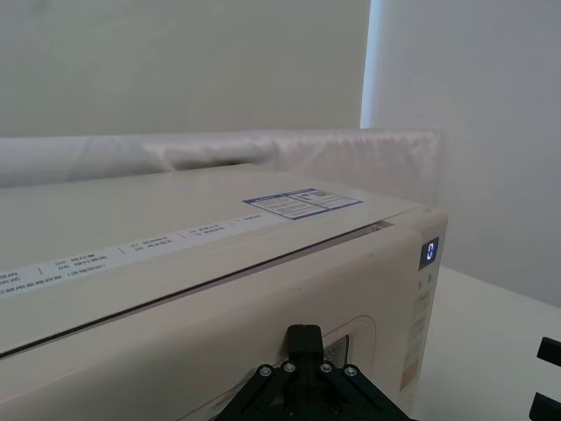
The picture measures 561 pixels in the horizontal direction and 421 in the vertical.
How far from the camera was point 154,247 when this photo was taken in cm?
19.8

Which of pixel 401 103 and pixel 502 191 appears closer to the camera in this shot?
pixel 502 191

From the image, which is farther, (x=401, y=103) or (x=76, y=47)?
(x=401, y=103)

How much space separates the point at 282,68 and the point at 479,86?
479mm

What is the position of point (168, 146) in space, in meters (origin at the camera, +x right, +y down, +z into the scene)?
(-0.140, -0.078, 0.424)

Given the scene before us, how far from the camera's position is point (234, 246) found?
20.4cm

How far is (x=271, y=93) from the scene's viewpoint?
681 mm

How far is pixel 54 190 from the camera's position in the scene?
0.322 m

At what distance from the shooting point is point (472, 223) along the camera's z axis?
885 mm

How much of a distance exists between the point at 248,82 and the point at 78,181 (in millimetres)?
367

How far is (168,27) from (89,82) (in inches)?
5.54

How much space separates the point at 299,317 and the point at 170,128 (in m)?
0.442

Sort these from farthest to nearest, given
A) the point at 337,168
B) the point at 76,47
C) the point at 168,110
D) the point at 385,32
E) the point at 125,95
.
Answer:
the point at 385,32
the point at 337,168
the point at 168,110
the point at 125,95
the point at 76,47

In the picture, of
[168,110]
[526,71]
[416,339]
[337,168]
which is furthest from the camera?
[526,71]

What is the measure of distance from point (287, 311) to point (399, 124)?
2.941 feet

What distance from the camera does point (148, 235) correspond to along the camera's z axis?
216mm

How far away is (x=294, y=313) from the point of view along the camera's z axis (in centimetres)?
17.4

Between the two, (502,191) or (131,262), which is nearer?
(131,262)

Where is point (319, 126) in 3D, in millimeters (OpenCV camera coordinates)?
(86, -200, 832)

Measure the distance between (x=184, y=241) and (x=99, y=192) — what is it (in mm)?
161

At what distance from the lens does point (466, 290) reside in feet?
2.314

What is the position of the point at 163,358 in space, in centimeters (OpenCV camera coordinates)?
(-4.9, 6.0, 14.0)

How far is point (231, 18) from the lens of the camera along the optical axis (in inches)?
22.55
